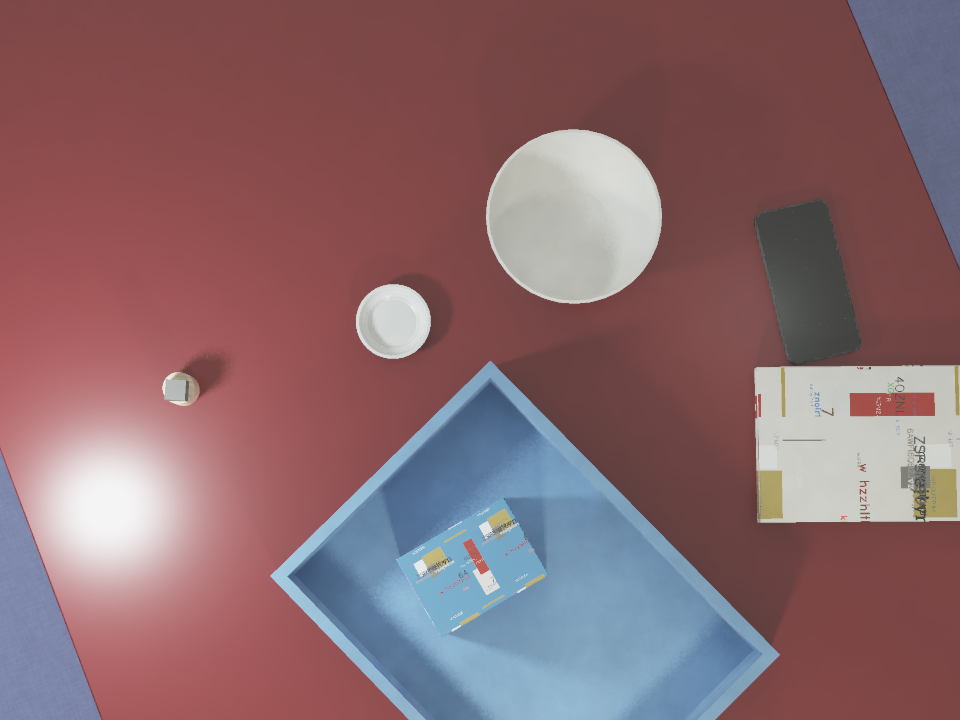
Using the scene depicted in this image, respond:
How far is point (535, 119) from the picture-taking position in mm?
2090

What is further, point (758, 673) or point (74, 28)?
point (74, 28)

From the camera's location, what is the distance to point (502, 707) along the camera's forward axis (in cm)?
203.9

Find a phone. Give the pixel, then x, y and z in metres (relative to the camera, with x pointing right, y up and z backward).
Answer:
[807, 282], at (0.332, 0.079, -2.065)

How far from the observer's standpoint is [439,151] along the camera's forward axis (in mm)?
2088

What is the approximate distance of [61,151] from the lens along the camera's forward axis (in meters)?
2.092

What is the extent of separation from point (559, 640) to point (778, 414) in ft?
1.035

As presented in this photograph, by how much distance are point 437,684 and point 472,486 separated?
7.93 inches

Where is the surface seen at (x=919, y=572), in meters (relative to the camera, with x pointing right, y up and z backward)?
(0.442, -0.214, -2.049)

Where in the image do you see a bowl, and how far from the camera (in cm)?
(393, 321), 207.0 cm

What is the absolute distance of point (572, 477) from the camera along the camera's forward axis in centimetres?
205.7

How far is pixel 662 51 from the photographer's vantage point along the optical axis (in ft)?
6.870

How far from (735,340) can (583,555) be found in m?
0.267

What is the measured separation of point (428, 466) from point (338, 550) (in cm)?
12.4

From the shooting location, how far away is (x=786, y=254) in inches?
81.40

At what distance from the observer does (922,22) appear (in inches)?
110.95

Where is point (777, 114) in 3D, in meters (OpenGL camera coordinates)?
(0.305, 0.252, -2.087)

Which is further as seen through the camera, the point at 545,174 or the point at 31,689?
the point at 31,689

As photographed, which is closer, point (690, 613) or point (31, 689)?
point (690, 613)
